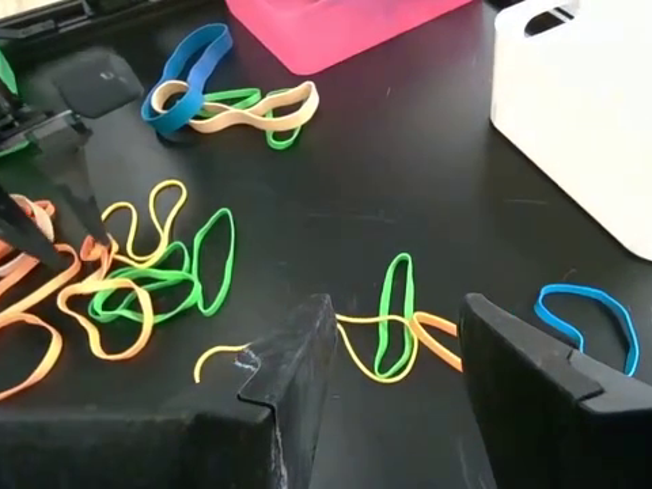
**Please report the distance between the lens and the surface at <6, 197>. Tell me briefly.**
29.7 cm, roughly.

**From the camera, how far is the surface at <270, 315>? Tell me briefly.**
The camera is 28.1 cm from the surface at <270, 315>.

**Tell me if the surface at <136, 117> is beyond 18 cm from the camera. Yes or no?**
yes

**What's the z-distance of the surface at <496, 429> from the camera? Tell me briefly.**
I'd say 8.1 cm.

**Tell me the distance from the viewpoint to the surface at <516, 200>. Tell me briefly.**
Looks like 30.4 cm.

